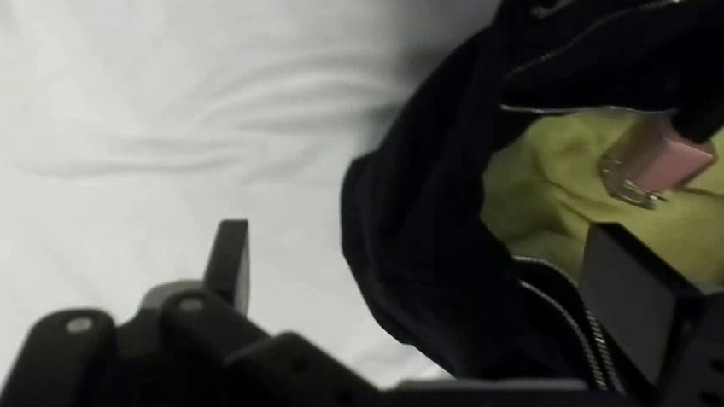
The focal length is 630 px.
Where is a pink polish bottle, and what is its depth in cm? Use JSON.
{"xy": [668, 156], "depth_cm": 29.1}
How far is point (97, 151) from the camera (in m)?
0.40
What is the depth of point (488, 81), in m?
0.23
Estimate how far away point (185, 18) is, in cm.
36.2
